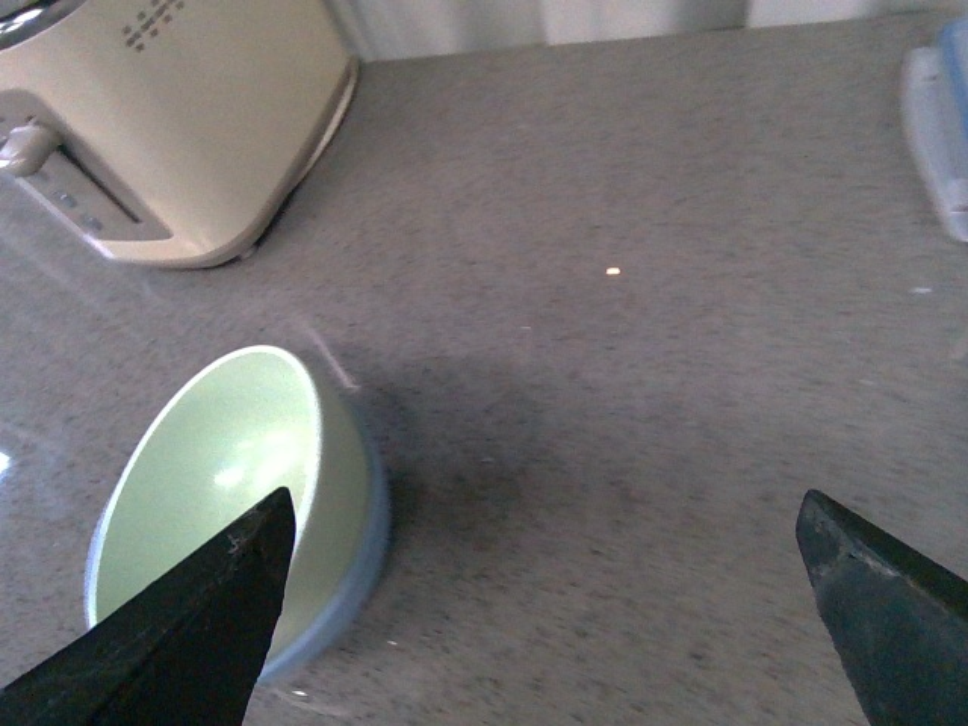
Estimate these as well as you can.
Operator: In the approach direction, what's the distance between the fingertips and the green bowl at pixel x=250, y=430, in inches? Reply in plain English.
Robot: Depth-wise, along the approach, the green bowl at pixel x=250, y=430 lies in front of the fingers by 6.4 in.
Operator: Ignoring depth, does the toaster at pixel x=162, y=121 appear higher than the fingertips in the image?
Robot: Yes.
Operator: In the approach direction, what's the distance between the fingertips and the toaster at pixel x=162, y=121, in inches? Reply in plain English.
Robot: Depth-wise, along the approach, the toaster at pixel x=162, y=121 lies in front of the fingers by 11.4 in.
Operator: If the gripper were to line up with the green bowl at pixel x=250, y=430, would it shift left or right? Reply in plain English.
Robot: Relative to my fingers, the green bowl at pixel x=250, y=430 is on my left.
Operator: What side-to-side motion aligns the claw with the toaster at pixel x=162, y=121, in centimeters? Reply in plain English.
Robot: Seen from the wrist camera, the toaster at pixel x=162, y=121 is offset from the fingertips by 19.2 cm left.
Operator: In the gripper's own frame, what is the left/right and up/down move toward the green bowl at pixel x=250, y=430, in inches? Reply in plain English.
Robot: To center the green bowl at pixel x=250, y=430 on the tool axis, the gripper moves 4.8 in left and 4.0 in down.
